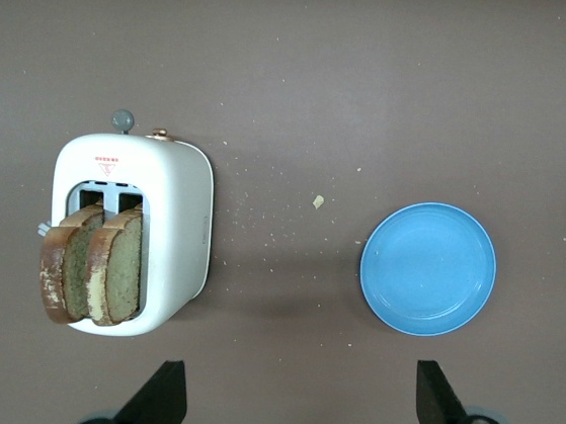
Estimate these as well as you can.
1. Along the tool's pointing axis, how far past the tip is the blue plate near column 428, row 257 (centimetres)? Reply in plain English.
Measured along the approach axis, the fingertips are short of the blue plate near column 428, row 257 by 41.8 cm.
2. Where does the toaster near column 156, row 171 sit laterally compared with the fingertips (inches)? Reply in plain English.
The off-center distance of the toaster near column 156, row 171 from the gripper centerline is 6.6 in to the left.
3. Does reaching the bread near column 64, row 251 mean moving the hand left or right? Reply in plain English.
The side of the gripper that the bread near column 64, row 251 is on is the left.
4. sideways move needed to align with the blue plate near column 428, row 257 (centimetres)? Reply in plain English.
In the left-right direction, the blue plate near column 428, row 257 is displaced from the claw by 16.0 cm to the right.
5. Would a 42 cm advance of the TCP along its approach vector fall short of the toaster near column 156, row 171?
no
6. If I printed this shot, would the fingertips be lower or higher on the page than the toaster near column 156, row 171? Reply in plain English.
The fingertips are lower in the shot.
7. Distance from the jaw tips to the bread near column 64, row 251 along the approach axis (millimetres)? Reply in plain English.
The along-axis distance from the fingertips to the bread near column 64, row 251 works out to 192 mm.
